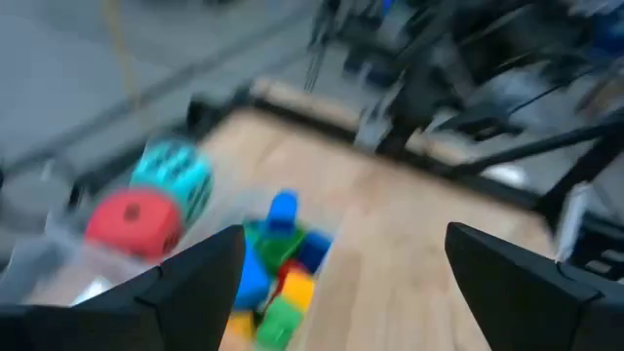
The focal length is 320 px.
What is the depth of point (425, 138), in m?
0.71
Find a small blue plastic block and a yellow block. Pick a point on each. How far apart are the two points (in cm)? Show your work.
Small blue plastic block: at (317, 243), depth: about 35.8 cm
Yellow block: at (297, 291), depth: about 29.7 cm
Gap across the image: about 3.8 cm
Depth gap = 35.8 - 29.7 = 6.1 cm
Distance = sqrt(gap across the image^2 + depth gap^2) = sqrt(3.8^2 + 6.1^2) = 7.2 cm
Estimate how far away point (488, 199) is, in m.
0.63
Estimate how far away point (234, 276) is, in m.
0.10
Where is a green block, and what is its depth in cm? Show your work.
Location: (283, 320)
Opposite edges: (264, 317), (291, 334)
Apparent size = sqrt((291 - 264)^2 + (334 - 317)^2) = 32 px
Physical size: about 2.7 cm
Depth = focal length * physical size / apparent size = 320 * 2.7 / 32 = 27.0 cm
